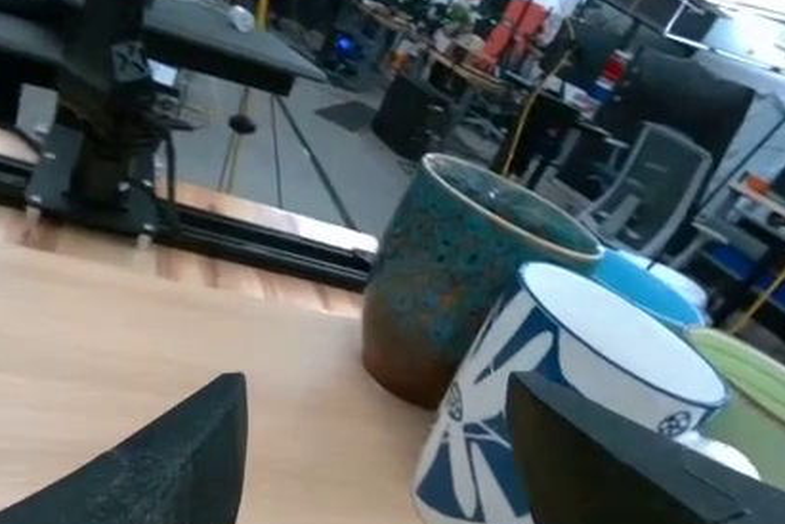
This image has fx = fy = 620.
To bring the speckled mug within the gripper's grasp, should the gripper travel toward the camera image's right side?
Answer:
yes
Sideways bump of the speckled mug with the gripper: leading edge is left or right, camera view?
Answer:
right
